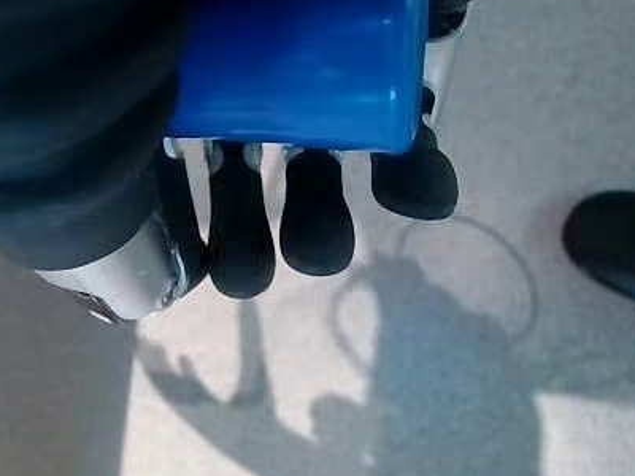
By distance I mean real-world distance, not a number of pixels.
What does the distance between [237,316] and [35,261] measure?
313 mm

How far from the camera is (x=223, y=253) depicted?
12.4cm

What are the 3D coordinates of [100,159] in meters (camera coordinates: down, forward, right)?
(-0.010, 0.060, -0.027)

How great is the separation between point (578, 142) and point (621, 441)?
0.22 m

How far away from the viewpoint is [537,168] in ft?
1.33

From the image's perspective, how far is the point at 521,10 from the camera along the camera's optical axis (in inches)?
16.33

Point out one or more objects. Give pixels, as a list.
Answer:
- blue block (308, 40)

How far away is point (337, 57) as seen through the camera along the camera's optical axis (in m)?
0.07

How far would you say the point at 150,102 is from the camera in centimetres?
6.5

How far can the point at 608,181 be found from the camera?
1.333 ft

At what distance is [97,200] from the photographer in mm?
64

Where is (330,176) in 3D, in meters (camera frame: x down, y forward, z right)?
(-0.016, 0.134, 0.003)

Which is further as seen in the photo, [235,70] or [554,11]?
[554,11]

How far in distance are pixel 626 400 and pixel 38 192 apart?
0.44 m

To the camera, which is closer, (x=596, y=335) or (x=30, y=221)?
(x=30, y=221)

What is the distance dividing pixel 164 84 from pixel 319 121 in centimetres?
2.5

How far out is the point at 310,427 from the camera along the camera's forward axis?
37.8 centimetres
